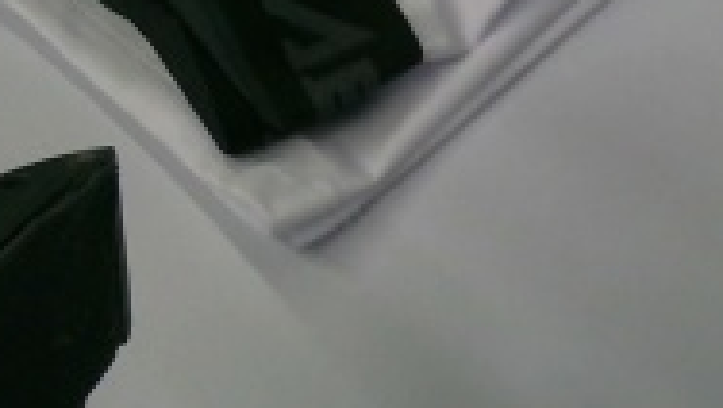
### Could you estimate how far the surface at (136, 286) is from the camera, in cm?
18.6 cm

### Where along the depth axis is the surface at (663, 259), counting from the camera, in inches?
6.1 in

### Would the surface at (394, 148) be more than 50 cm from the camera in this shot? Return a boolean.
false

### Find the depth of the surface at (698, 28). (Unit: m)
0.181 m

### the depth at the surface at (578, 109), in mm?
179 mm

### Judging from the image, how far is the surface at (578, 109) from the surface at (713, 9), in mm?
41 mm

